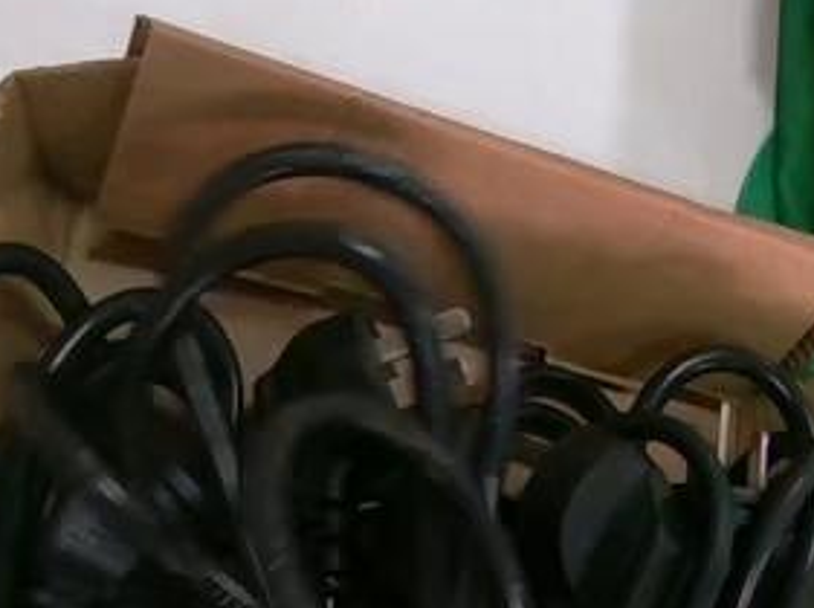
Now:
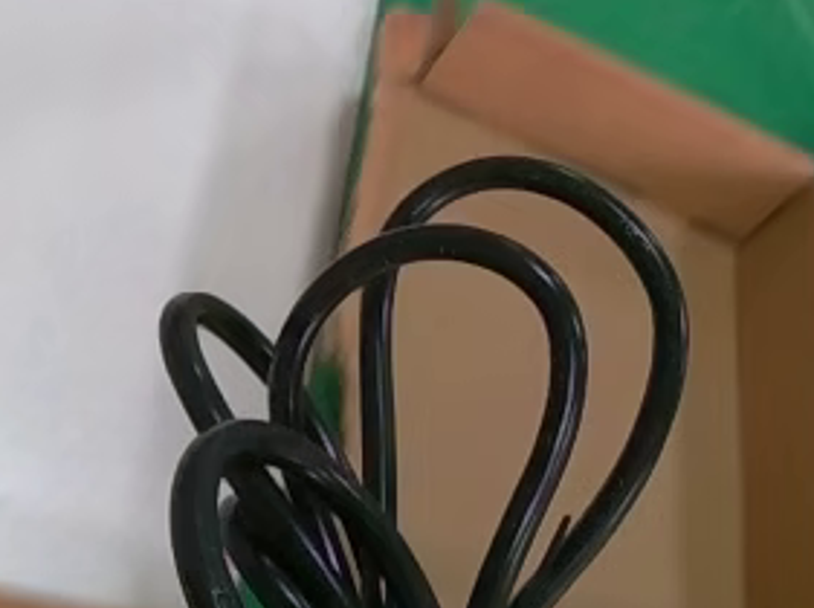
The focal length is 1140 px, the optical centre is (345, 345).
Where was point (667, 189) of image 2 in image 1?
out of view
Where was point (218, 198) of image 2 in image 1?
out of view
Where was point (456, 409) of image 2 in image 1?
out of view
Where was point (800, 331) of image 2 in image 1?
out of view
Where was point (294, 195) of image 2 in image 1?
out of view
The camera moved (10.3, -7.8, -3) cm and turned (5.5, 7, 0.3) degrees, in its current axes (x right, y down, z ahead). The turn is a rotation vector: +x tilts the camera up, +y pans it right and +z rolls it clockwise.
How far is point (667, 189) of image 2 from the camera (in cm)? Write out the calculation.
In image 1: out of view, so can't triangulate
Depth by eye ≈ 50.3 cm
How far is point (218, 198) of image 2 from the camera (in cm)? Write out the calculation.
In image 1: out of view, so can't triangulate
Depth by eye ≈ 42.5 cm
